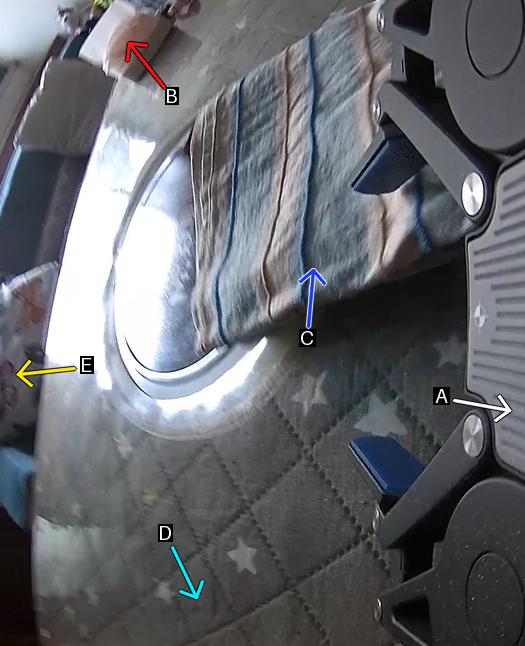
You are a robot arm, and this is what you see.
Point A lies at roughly 5 cm from the camera.
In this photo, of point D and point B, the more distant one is point B.
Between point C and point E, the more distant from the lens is point E.
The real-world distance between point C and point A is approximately 13 cm.
